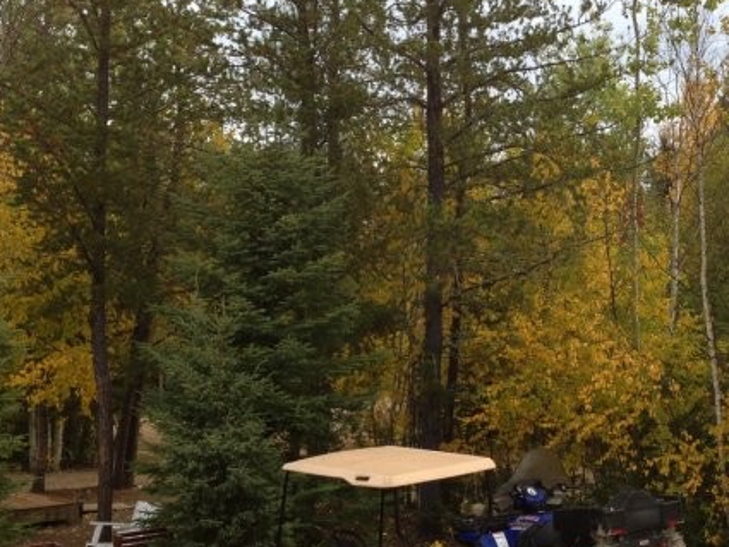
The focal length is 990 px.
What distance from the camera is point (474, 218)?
11992mm

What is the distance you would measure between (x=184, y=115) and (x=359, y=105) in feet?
8.67

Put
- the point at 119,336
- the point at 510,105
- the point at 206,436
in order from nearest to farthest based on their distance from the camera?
1. the point at 206,436
2. the point at 510,105
3. the point at 119,336

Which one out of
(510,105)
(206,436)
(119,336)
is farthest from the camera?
(119,336)

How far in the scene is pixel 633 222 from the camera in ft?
41.6

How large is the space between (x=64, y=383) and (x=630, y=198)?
31.6 feet

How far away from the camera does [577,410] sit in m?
12.3

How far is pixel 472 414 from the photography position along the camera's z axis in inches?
570

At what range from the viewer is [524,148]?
1271 cm

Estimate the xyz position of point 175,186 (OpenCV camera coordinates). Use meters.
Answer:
(-2.70, -1.28, 14.64)

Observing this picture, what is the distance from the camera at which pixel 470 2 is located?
1184 cm

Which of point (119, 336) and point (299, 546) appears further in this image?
point (119, 336)

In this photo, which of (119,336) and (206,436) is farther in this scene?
(119,336)

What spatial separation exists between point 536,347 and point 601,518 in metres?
4.11

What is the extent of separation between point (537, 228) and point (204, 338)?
197 inches

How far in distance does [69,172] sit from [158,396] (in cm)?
367

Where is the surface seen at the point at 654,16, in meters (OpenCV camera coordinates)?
(3.90, -3.47, 12.79)

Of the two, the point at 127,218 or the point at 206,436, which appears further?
the point at 127,218

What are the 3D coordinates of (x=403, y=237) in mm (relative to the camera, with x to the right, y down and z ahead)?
(499, -452, 12311)

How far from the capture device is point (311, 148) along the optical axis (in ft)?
44.1

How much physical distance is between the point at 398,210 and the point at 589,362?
3189mm

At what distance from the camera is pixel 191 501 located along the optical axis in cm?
956

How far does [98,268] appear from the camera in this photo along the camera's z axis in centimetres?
1278
